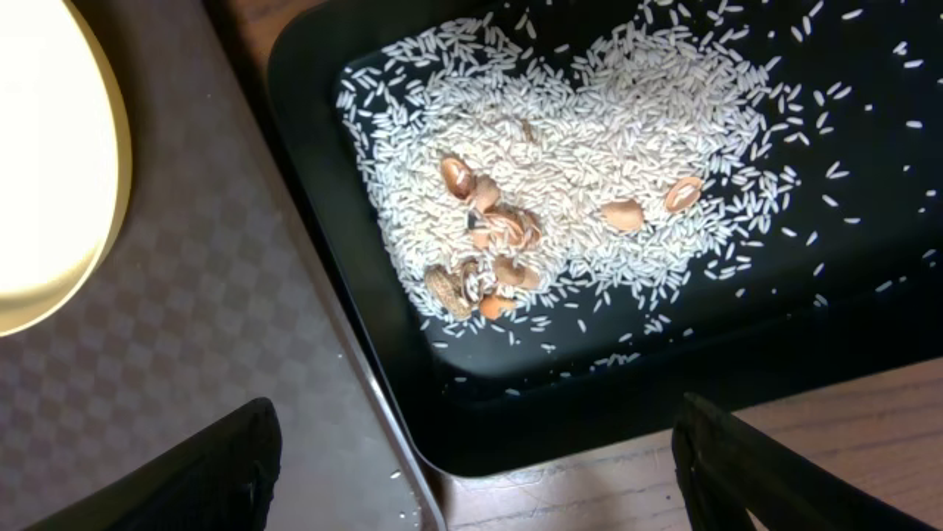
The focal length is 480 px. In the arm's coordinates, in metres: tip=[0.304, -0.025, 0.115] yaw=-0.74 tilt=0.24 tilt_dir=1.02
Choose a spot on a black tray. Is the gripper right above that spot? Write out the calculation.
Black tray: pixel (774, 347)
Where the gripper would land: (480, 288)
Error right in the image ≈ 0.128 m
Error up in the image ≈ -0.024 m
Image right, in the arm's axes = (cos(yaw), sin(yaw)) = (cos(-0.74), sin(-0.74)) = (0.738, -0.674)
Image up, in the arm's axes = (-sin(yaw), cos(yaw)) = (0.674, 0.738)
Move = error right · image right + error up · image up = 0.128 · (0.738, -0.674) + (-0.024) · (0.674, 0.738) = (0.078, -0.104) m
Target = tip + move = (0.304, -0.025) + (0.078, -0.104) = (0.382, -0.129) m
Distance to move = √(0.078² + (-0.104)²) = 0.130 m
Lined up (within 0.02 m)? 0.130 ≥ 0.02, so no
